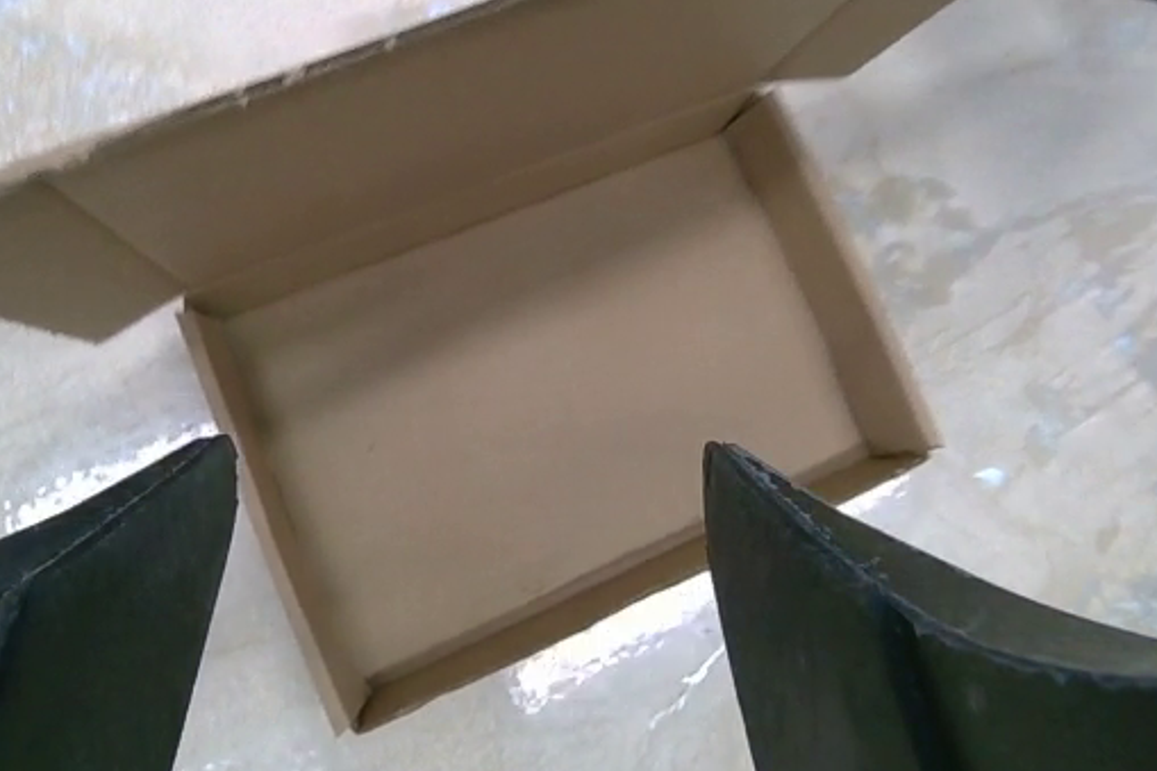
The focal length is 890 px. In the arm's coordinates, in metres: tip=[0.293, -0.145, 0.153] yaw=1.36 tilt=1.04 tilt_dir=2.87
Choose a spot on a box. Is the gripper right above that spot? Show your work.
Box: at (512, 253)
Going straight down, the gripper lands at: (438, 472)
Error right in the image ≈ 0.024 m
Error up in the image ≈ 0.074 m
Image right, in the arm's axes = (cos(yaw), sin(yaw)) = (cos(1.36), sin(1.36)) = (0.209, 0.978)
Image up, in the arm's axes = (-sin(yaw), cos(yaw)) = (-0.978, 0.209)
Move = error right × image right + error up × image up = 0.024 × (0.209, 0.978) + 0.074 × (-0.978, 0.209) = (-0.067, 0.039) m
Target = tip + move = (0.293, -0.145) + (-0.067, 0.039) = (0.226, -0.106) m
Length of the move = √((-0.067)² + 0.039²) = 0.078 m
Lined up (within 0.02 m)? 0.078 ≥ 0.02, so no
